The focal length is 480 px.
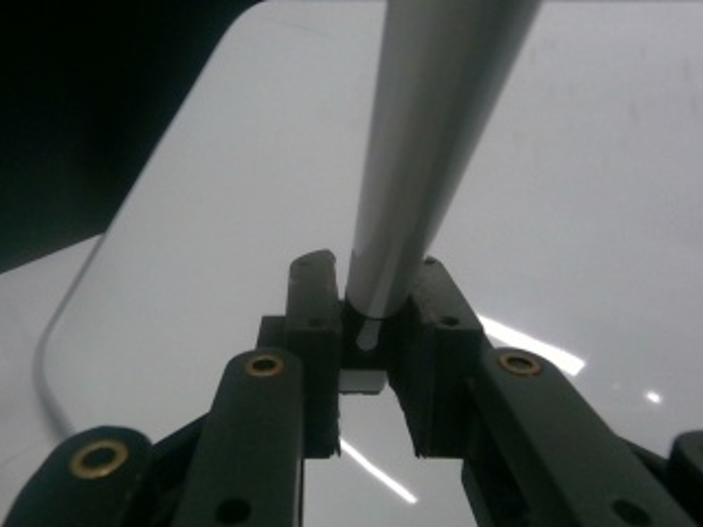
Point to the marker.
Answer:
(427, 143)

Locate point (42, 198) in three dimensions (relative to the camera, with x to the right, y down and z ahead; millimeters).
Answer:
(-323, -68, 477)

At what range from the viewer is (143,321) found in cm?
26.1

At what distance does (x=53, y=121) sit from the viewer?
1.500 ft

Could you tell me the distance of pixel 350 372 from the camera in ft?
0.320

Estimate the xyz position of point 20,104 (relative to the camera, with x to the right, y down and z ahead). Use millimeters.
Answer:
(-314, -151, 430)

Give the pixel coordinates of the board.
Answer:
(627, 220)

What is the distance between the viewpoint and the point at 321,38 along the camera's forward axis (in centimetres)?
28.2

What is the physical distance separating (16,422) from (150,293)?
14.3cm

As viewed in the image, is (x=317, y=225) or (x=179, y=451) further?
(x=317, y=225)

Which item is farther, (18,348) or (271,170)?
(18,348)

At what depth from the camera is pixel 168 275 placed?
0.267 metres

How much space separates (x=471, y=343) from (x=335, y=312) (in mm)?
23

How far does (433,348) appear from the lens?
0.251 ft

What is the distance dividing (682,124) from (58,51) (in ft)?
1.632

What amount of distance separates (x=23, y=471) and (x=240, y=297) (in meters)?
0.183

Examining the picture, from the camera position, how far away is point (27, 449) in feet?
0.934

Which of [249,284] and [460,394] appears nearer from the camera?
[460,394]

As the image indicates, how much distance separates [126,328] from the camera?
0.267 m
